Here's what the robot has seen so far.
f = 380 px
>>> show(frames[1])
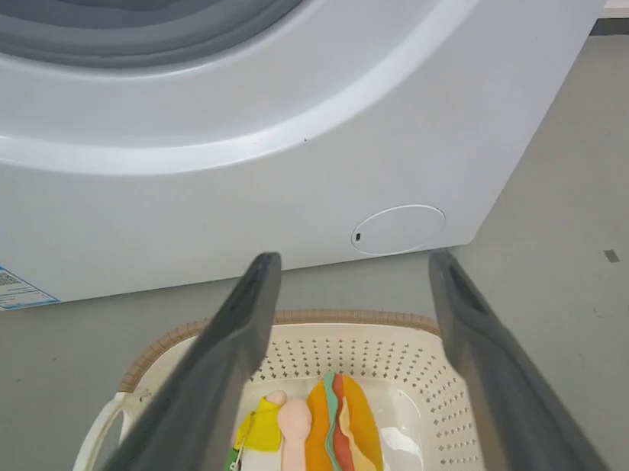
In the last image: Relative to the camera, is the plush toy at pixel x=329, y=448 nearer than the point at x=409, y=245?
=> Yes
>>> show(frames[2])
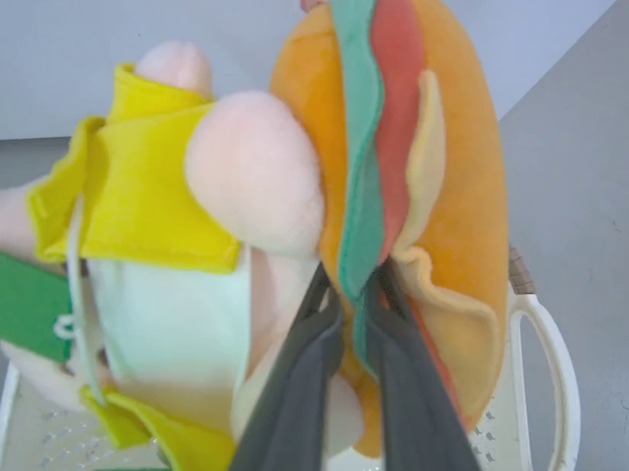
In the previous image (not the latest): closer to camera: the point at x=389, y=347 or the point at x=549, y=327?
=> Of the point at x=549, y=327 and the point at x=389, y=347, the one nearer the lens is the point at x=389, y=347.
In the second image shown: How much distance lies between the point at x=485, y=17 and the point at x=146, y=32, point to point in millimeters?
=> The point at x=146, y=32 lies at a distance from the point at x=485, y=17 of about 225 mm.
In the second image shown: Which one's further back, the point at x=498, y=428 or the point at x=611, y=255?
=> Of the point at x=498, y=428 and the point at x=611, y=255, the one sitting further away is the point at x=611, y=255.
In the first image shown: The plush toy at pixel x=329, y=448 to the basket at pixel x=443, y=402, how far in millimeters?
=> The segment joining the plush toy at pixel x=329, y=448 and the basket at pixel x=443, y=402 has a length of 114 mm.
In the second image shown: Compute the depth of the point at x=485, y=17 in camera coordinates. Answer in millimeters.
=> Along the camera's viewing axis, the point at x=485, y=17 is 242 mm out.
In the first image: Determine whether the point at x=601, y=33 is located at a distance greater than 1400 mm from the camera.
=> No
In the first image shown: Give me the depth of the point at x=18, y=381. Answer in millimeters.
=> The point at x=18, y=381 has a depth from the camera of 477 mm.
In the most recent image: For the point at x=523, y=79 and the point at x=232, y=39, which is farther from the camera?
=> Seen from the camera, of the point at x=523, y=79 and the point at x=232, y=39 the further one is the point at x=523, y=79.
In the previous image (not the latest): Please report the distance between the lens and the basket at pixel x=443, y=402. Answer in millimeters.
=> The camera is separated from the basket at pixel x=443, y=402 by 341 mm.
